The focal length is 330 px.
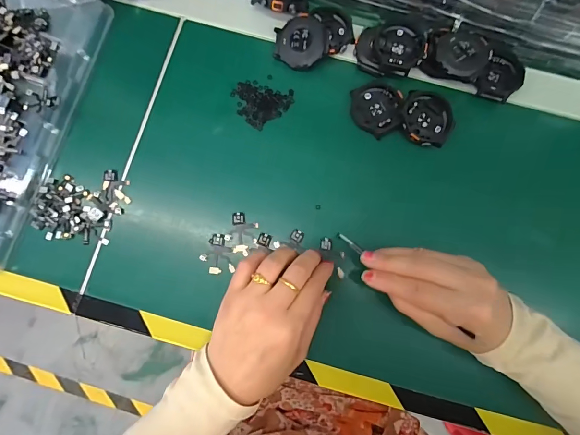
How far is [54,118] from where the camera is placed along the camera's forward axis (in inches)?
12.23

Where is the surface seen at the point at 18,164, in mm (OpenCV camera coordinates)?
(-240, -47, 302)

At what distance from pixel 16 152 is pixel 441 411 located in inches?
17.50

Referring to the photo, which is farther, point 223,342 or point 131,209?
point 131,209

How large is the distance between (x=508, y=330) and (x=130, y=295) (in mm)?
307

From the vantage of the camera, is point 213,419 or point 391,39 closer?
point 213,419

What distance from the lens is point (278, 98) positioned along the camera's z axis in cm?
31.7

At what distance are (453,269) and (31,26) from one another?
0.435 meters

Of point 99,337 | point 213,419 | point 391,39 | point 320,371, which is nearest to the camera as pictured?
point 213,419

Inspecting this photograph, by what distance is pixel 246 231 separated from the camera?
0.301 metres

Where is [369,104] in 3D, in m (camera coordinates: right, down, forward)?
(0.078, -0.110, 0.314)

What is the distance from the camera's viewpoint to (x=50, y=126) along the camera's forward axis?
12.15 inches

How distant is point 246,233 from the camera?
30.1cm

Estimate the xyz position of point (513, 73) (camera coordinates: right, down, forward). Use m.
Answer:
(0.218, -0.140, 0.305)

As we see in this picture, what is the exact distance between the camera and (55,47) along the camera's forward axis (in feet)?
1.054

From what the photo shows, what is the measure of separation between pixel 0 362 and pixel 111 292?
3.623ft

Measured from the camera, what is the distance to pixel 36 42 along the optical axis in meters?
0.322

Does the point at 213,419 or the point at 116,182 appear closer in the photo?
the point at 213,419

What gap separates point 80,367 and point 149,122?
1.011 metres

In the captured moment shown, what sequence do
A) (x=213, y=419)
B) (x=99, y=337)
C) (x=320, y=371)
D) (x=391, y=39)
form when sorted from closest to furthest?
1. (x=213, y=419)
2. (x=320, y=371)
3. (x=391, y=39)
4. (x=99, y=337)

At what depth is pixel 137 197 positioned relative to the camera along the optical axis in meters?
0.309

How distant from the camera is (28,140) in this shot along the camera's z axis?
301 millimetres

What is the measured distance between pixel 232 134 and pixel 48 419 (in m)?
1.187
